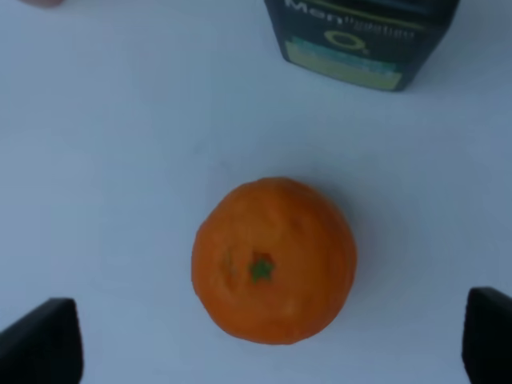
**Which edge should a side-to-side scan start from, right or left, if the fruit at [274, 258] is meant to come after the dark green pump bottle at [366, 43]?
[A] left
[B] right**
B

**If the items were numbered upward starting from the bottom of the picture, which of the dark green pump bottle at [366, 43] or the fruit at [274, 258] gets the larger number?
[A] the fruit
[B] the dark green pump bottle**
B

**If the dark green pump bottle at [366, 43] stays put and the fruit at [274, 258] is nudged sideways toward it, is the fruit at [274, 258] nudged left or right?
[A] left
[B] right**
B

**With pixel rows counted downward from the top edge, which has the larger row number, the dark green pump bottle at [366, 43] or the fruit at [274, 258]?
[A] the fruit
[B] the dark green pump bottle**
A

